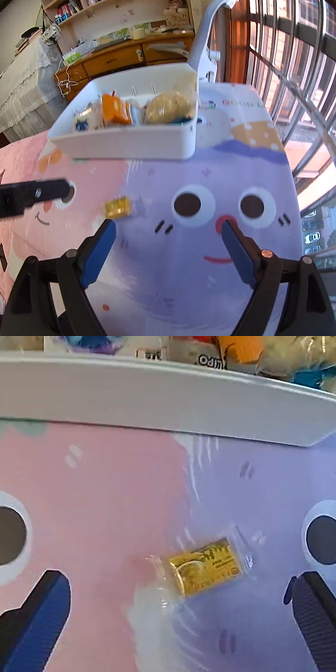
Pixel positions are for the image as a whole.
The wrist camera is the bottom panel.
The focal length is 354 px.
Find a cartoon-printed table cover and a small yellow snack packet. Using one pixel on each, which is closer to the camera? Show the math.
Cartoon-printed table cover: pixel (88, 464), depth ≈ 24.8 cm
Small yellow snack packet: pixel (207, 567), depth ≈ 22.1 cm
Compare the depths: 22.1 < 24.8
Closer to the camera: small yellow snack packet
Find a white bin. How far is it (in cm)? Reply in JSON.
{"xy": [123, 390], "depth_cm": 20.4}
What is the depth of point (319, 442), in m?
0.293
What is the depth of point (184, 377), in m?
0.188
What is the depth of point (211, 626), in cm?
22.7
